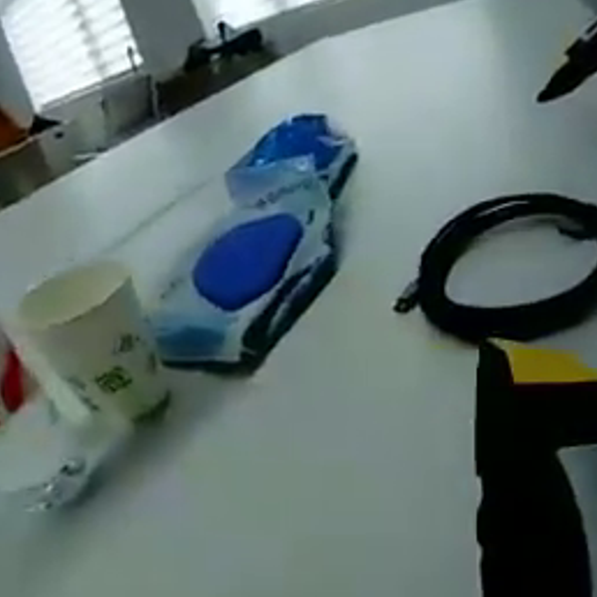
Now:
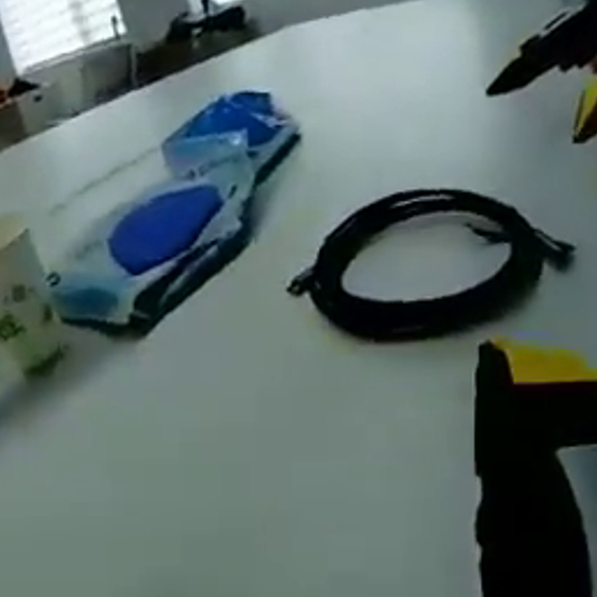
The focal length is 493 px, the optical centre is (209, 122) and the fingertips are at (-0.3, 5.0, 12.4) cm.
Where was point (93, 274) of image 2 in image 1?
[185, 312]
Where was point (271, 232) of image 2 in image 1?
[357, 254]
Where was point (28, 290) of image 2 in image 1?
[135, 339]
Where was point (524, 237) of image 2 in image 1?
out of view
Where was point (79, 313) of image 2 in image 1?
[181, 355]
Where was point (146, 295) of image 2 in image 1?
[253, 330]
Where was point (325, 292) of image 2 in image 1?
[433, 306]
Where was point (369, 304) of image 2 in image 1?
[484, 313]
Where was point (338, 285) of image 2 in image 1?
[445, 298]
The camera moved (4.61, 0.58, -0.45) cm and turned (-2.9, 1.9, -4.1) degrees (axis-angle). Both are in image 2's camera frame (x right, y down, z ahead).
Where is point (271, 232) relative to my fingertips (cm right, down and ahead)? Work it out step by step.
Same point in image 1: (357, 254)
Lens distortion: too large to triangulate
Depth ≈ 36.0 cm
Right of the camera ≈ 4.6 cm
Down from the camera ≈ 8.2 cm
From the fingertips = (right, down, depth) − fingertips = (4.6, 8.2, 36.0) − (-0.3, 5.0, 12.4) = (4.9, 3.2, 23.6) cm
Between the fingers? no
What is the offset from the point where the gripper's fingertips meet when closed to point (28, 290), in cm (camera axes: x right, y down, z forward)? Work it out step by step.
Same point in image 1: (135, 339)
Lens distortion: too large to triangulate
Depth ≈ 25.3 cm
Right of the camera ≈ -10.2 cm
Down from the camera ≈ 9.5 cm
From the fingertips = (right, down, depth) − fingertips = (-10.2, 9.5, 25.3) − (-0.3, 5.0, 12.4) = (-9.9, 4.5, 12.9) cm
Between the fingers? no
